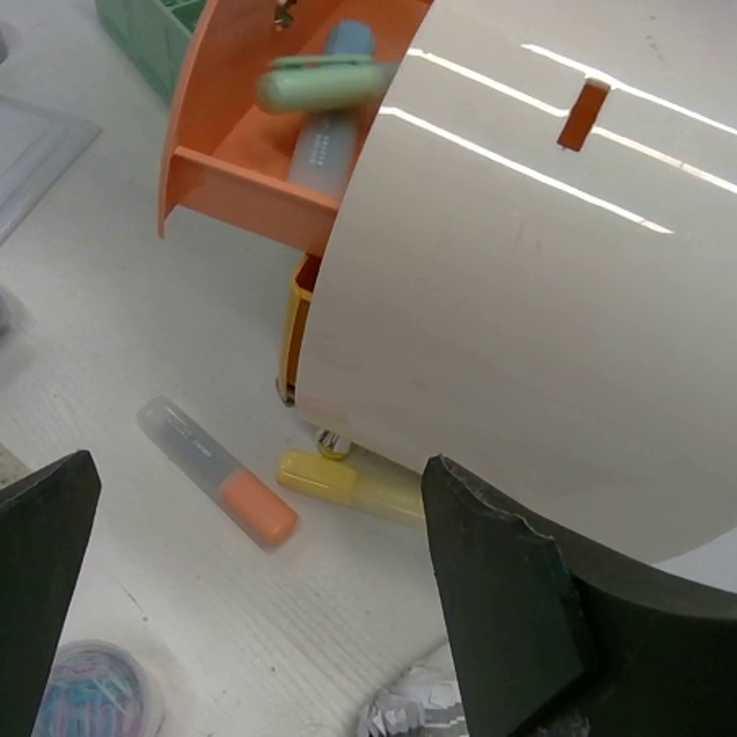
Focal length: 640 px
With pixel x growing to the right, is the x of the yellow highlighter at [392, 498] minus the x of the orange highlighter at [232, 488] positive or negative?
positive
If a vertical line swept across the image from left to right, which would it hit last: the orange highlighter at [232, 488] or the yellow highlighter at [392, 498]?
the yellow highlighter
